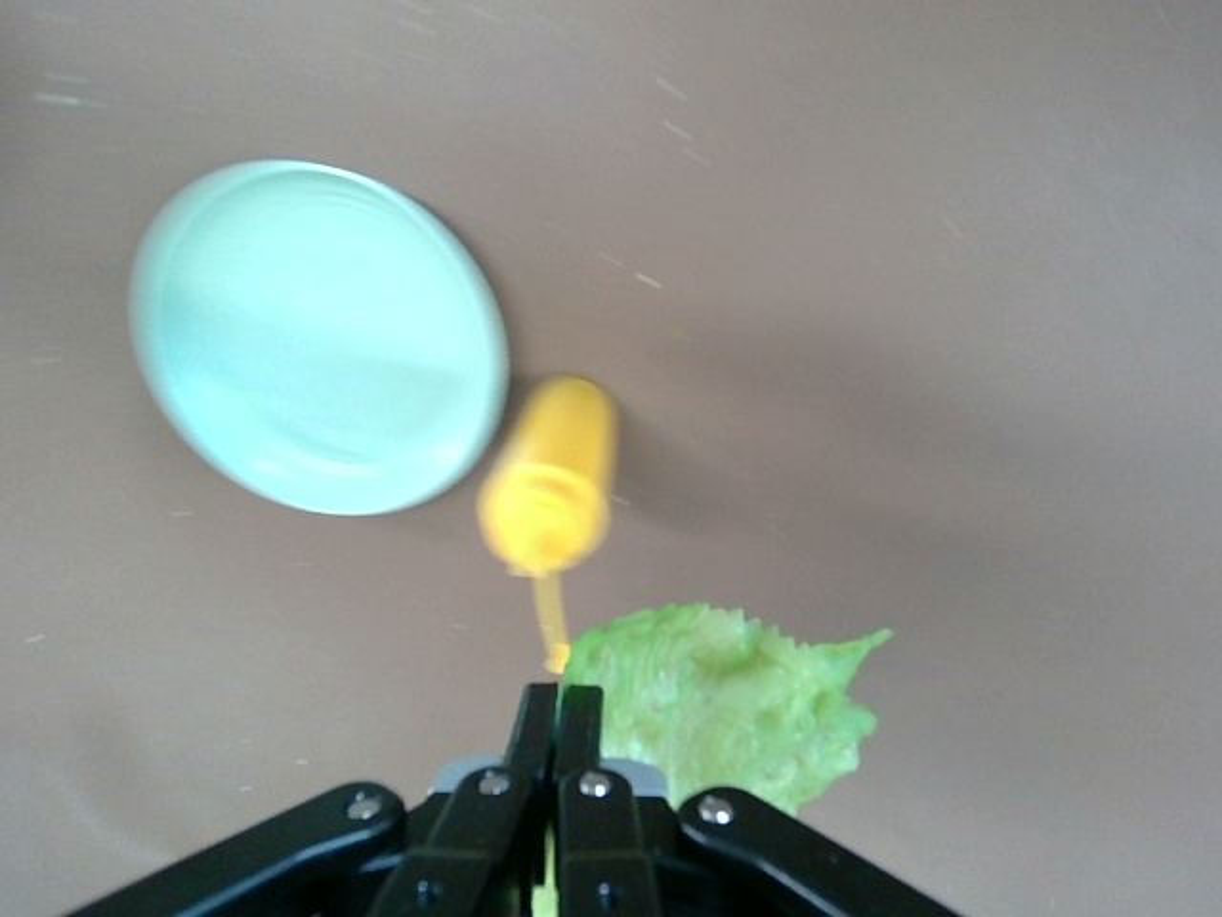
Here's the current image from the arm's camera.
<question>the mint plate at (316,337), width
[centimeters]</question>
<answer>22.7 centimeters</answer>
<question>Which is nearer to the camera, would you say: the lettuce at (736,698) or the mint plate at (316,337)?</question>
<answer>The lettuce</answer>
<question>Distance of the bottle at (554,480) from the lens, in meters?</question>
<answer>0.304 meters</answer>
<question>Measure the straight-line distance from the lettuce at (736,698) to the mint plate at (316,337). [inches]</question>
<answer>13.6 inches</answer>
